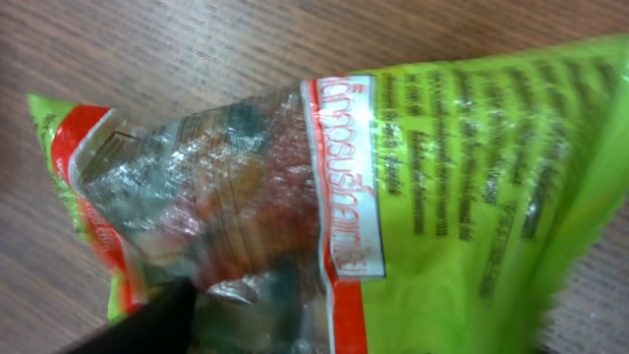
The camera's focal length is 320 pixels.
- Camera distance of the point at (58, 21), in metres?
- 0.117 metres
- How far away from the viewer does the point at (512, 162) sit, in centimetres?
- 7.2 centimetres
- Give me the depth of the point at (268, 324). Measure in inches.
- 3.5 inches
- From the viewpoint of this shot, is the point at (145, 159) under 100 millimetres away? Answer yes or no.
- yes
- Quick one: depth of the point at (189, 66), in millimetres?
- 108 millimetres
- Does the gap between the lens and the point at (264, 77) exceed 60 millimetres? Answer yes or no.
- yes
